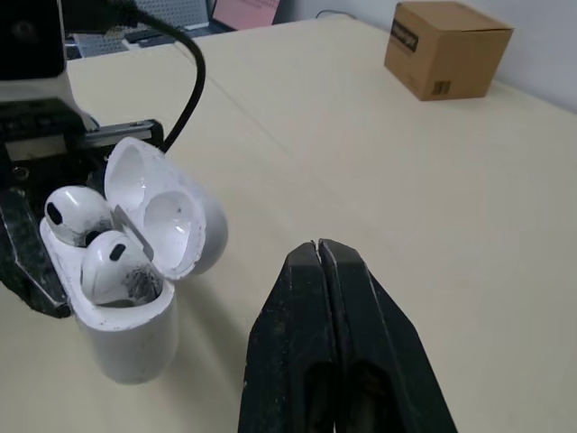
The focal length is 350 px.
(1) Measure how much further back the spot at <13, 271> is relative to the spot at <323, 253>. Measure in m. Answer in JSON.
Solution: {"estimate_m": 0.025}
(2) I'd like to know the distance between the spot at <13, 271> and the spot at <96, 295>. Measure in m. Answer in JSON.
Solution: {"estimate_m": 0.044}
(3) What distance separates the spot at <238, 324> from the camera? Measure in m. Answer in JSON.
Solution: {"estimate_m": 0.241}
